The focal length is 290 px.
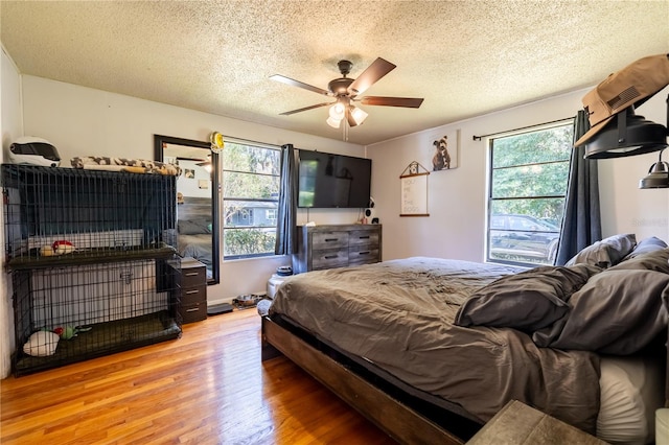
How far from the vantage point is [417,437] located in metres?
1.29

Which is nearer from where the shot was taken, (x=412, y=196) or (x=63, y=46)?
(x=63, y=46)

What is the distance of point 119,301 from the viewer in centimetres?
314

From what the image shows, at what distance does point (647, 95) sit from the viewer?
0.99 metres

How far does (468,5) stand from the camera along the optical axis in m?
1.78

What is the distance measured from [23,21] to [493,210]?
4.69m

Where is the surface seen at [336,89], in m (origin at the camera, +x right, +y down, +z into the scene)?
(0.01, -1.12, 2.43)

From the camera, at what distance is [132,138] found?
326cm

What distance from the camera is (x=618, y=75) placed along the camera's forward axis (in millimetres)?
1038

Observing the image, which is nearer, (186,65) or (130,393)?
(130,393)

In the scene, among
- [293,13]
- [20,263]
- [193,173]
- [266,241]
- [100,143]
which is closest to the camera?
[293,13]

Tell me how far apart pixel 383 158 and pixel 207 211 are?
3.02 m

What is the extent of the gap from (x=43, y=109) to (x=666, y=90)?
571 cm

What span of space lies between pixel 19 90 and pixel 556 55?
15.3 ft

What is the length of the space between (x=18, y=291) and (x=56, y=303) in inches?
17.2

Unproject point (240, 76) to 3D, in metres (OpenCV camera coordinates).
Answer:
(-0.88, -1.37, 2.72)

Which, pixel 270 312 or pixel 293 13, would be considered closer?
pixel 293 13

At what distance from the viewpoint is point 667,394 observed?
2.58 feet

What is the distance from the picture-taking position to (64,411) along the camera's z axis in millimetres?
1834

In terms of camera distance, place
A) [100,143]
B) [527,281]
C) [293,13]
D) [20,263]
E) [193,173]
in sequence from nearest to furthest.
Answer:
[527,281] → [293,13] → [20,263] → [100,143] → [193,173]

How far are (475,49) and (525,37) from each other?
0.33m

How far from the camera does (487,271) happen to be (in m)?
2.65

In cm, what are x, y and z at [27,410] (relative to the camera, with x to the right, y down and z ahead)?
(-194, 119, 184)
